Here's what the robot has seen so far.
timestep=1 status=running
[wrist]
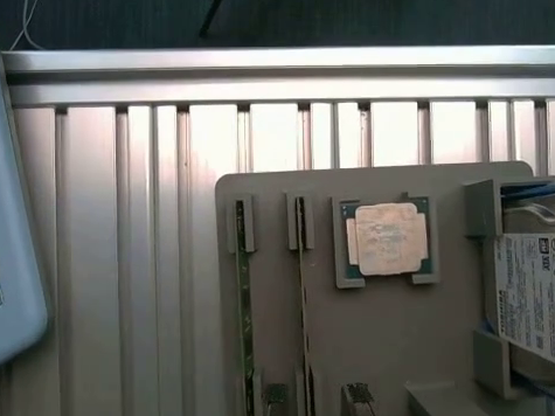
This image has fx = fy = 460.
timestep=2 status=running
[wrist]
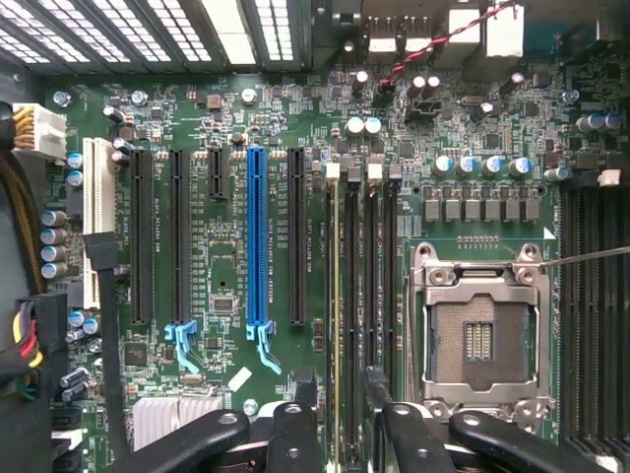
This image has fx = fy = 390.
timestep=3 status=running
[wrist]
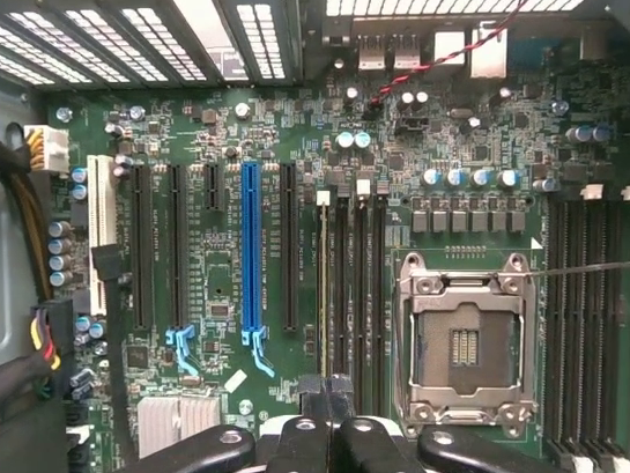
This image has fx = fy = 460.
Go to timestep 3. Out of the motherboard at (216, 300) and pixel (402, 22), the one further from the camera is the motherboard at (216, 300).
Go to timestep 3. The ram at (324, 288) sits 10 inches from the camera.
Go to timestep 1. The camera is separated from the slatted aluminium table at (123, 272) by 12 inches.
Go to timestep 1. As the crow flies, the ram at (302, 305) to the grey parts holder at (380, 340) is 2 inches.
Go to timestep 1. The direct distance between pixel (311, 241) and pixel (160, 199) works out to 4 inches.
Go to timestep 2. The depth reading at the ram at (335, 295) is 8 inches.
